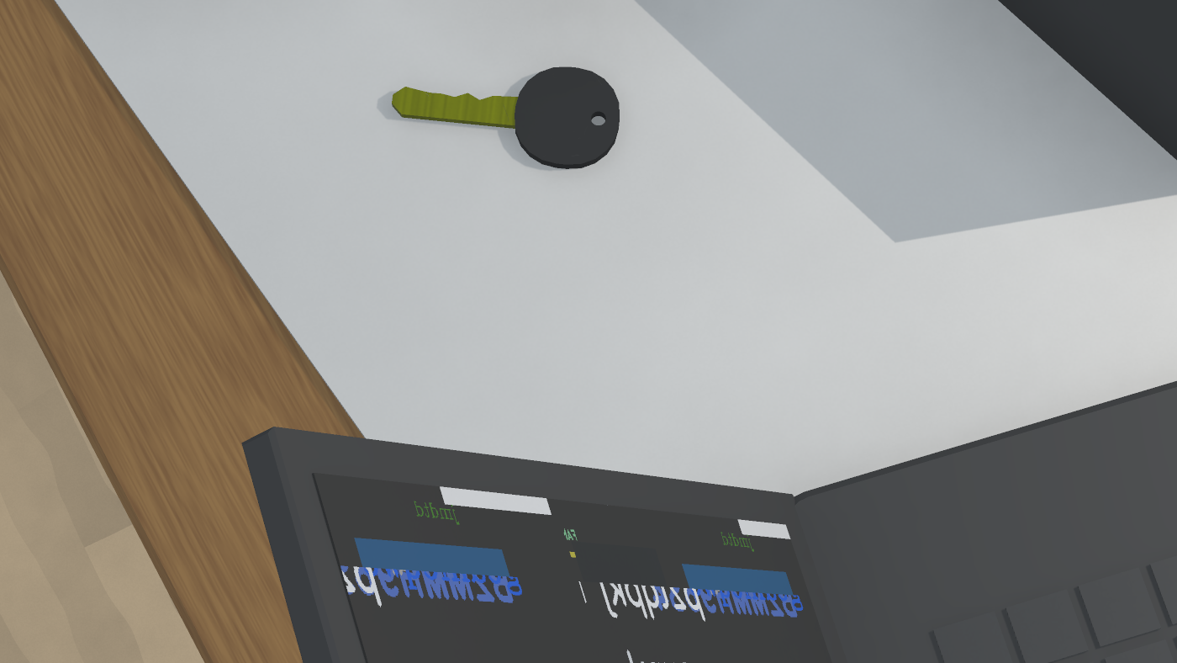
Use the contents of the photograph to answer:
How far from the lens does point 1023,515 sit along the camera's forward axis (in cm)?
72.3

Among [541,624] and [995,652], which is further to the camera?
[995,652]

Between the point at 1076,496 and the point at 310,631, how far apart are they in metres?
0.259

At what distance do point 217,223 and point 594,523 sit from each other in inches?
6.92

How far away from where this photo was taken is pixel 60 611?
1371mm

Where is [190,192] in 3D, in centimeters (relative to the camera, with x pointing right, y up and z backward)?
(-10.5, 3.7, -76.3)

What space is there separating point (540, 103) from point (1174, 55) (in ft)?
0.541

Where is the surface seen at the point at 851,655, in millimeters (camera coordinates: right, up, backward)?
(65, -80, -712)

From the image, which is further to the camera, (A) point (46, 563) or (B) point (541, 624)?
(A) point (46, 563)

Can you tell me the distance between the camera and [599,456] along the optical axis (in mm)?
740

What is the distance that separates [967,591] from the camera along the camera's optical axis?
0.717 m

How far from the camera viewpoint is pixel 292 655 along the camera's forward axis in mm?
726

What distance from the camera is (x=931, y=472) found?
2.383ft

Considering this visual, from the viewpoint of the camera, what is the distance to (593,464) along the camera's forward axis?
2.425ft

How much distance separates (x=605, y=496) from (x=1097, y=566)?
0.147 meters

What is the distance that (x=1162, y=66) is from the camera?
28.85 inches

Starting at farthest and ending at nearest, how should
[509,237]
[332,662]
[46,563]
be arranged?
[46,563] > [509,237] > [332,662]
